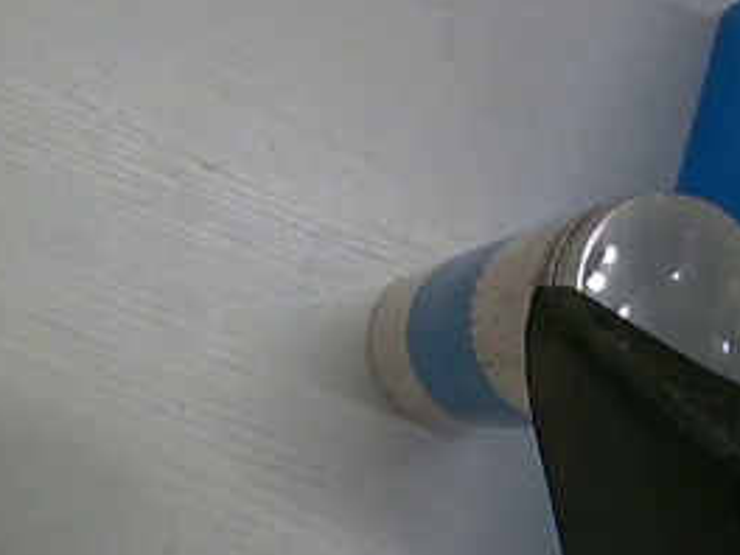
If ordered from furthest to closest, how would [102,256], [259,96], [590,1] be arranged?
[590,1], [259,96], [102,256]

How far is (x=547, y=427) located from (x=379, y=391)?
0.871 ft

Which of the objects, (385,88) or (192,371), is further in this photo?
(385,88)

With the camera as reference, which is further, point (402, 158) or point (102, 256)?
point (402, 158)

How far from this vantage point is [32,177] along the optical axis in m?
0.376

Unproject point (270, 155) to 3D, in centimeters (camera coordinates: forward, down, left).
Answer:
(40.6, -4.5, 3.7)

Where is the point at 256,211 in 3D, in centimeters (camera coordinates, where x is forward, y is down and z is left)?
(40.1, -2.4, 4.2)

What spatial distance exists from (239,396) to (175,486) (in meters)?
0.038

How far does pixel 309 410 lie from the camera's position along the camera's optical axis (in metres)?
0.397

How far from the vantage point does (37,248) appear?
0.373 m

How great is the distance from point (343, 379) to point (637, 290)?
15.2cm

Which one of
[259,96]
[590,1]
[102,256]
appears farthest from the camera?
[590,1]

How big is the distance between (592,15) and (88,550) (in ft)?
0.947

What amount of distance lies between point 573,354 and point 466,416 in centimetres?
22.9

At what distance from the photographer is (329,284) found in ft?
1.331

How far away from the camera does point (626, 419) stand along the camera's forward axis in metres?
0.113

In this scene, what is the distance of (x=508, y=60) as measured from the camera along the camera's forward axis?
0.445 metres

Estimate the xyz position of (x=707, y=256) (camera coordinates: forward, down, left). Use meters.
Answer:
(0.281, -0.006, -0.082)

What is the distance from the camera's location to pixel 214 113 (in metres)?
0.401

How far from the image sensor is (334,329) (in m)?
0.404

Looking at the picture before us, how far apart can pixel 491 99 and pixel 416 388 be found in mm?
130

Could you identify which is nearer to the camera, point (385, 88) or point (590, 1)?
point (385, 88)

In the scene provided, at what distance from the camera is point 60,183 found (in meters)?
0.379
